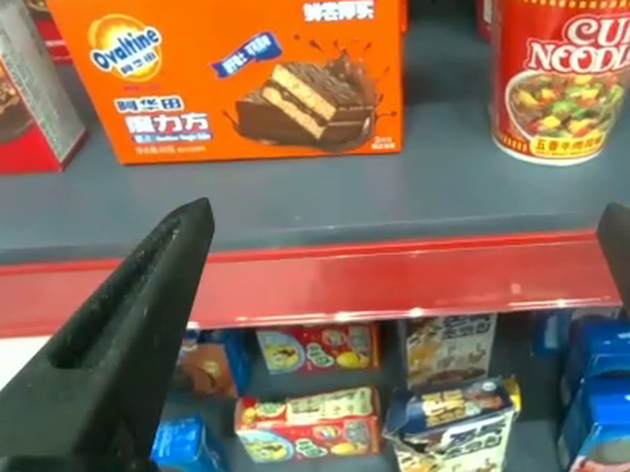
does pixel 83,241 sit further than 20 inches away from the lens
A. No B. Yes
A
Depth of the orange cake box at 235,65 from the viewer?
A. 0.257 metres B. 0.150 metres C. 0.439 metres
A
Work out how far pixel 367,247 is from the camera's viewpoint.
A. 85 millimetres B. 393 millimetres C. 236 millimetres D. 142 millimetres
C
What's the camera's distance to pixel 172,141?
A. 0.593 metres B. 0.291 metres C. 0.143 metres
B
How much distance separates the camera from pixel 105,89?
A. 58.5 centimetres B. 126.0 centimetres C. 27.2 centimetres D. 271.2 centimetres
C
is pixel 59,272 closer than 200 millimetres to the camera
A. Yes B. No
B
